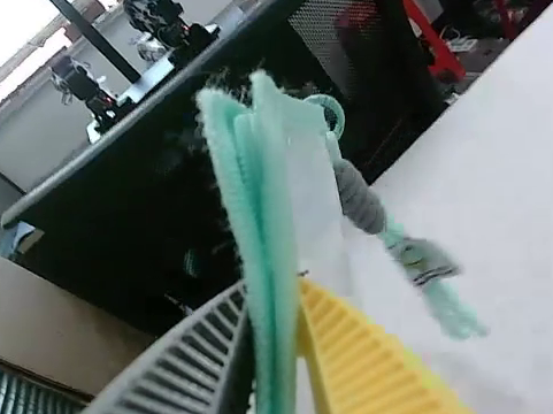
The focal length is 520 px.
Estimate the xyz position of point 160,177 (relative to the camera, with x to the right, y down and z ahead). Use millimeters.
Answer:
(-112, -28, 512)

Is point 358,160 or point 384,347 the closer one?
point 384,347

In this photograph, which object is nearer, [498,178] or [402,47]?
[498,178]

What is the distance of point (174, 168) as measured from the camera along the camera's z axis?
0.51m

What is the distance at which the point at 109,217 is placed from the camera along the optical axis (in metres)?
0.51

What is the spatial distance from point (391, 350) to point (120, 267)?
50.4cm

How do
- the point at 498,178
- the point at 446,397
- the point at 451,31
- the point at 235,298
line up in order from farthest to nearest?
the point at 451,31 > the point at 498,178 > the point at 235,298 > the point at 446,397

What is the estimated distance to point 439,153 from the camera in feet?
1.50

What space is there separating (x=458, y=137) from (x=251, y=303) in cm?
38.5

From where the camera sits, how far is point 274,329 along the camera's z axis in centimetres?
11.8

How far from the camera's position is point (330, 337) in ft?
0.36

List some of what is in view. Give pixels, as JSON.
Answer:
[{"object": "teal tassel", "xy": [439, 285]}]

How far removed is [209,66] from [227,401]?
410mm

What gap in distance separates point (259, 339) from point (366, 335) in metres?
0.02

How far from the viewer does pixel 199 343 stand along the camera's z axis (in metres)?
0.11

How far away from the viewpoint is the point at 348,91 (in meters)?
0.59

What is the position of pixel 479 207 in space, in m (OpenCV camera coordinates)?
(0.150, 0.000, 0.375)

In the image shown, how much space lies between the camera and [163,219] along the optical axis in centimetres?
54.7
